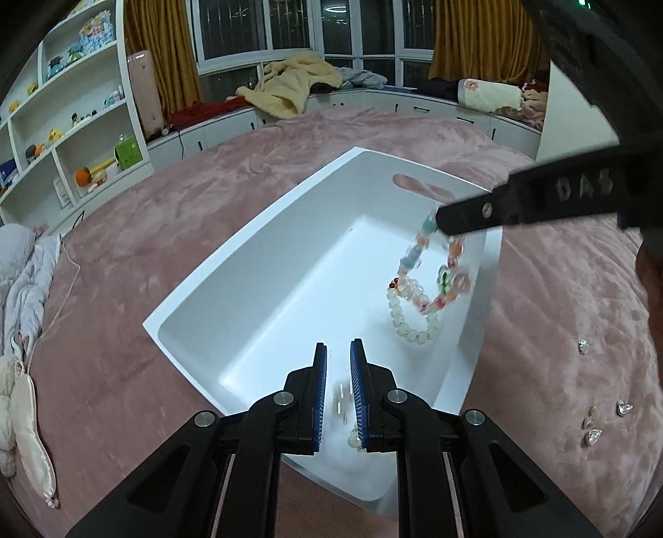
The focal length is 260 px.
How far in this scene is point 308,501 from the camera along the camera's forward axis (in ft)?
0.471

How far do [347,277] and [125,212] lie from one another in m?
0.706

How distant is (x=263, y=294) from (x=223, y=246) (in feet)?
0.210

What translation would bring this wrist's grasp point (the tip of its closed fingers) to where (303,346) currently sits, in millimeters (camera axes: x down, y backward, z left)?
(23, -101, 29)

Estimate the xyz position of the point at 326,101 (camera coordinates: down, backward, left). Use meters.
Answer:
(-1.361, -1.524, 0.056)

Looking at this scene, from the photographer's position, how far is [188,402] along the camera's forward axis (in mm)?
189

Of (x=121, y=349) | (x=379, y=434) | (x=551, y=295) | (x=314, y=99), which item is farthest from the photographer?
(x=314, y=99)

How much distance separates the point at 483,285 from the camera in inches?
5.82

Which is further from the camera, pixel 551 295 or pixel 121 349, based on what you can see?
pixel 551 295

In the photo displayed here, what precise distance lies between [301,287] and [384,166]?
6.78 inches

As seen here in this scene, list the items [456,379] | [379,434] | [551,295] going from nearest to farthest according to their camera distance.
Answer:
[379,434] < [456,379] < [551,295]

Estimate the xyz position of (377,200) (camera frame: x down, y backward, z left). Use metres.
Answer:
(-0.112, -0.317, -0.057)

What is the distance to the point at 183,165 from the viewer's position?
69.9 centimetres

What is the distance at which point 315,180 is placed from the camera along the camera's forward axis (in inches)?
8.98

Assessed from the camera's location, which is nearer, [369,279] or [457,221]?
[457,221]

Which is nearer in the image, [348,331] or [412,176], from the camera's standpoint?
[348,331]

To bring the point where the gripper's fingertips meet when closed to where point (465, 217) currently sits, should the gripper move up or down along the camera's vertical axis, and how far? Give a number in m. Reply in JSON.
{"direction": "up", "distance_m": 0.070}

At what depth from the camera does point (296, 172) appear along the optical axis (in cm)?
45.9

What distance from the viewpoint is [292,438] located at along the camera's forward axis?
2.42 inches

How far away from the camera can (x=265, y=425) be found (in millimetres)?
62

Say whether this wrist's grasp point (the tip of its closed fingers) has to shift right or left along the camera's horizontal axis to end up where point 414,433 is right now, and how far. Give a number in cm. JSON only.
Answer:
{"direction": "right", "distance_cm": 2.2}

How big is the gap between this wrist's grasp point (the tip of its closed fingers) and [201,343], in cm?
11.2

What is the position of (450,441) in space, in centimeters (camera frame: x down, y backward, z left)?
(4.8, -6.1, -3.5)

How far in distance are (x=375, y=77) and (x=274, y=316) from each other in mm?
2296

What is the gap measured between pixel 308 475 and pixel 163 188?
2.583ft

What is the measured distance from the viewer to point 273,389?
0.676 ft

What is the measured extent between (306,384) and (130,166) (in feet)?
3.743
